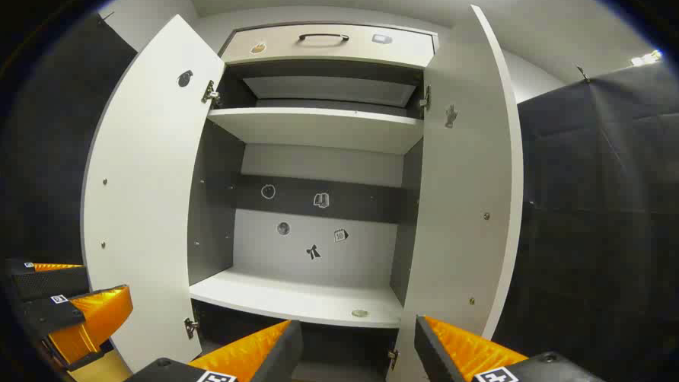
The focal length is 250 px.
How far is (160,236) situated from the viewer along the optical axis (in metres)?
0.346

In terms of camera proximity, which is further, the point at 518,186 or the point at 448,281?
the point at 448,281

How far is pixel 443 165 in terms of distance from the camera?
342 mm

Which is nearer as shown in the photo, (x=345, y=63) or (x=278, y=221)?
(x=345, y=63)

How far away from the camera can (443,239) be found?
0.995 ft

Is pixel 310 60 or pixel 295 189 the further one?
pixel 295 189

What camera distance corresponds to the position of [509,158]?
0.179 meters

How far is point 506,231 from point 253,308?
0.461 metres

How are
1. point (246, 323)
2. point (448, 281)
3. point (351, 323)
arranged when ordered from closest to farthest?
1. point (448, 281)
2. point (351, 323)
3. point (246, 323)

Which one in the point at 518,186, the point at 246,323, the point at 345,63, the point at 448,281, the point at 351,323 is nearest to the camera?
the point at 518,186

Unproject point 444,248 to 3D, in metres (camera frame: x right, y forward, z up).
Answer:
(0.139, 0.293, -0.084)

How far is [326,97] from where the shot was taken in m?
0.705

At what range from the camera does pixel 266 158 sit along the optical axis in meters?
0.751

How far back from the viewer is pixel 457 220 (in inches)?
10.75

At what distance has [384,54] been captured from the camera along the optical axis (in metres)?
0.466

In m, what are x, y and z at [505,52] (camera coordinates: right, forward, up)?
(1.373, 1.397, 1.419)

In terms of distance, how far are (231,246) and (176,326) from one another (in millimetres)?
371

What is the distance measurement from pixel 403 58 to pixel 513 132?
1.317 feet

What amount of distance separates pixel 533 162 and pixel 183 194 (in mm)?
1319

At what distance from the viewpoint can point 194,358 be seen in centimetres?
35.8

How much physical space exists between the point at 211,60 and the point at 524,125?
135.4 centimetres

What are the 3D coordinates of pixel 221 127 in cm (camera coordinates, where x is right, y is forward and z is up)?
(-30.5, 56.5, 19.3)

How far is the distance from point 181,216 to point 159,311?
220 mm
